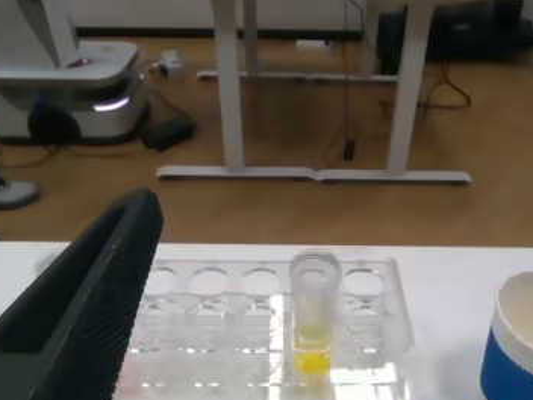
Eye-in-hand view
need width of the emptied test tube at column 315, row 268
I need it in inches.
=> 1.1
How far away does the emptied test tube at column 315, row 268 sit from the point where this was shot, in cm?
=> 29.1
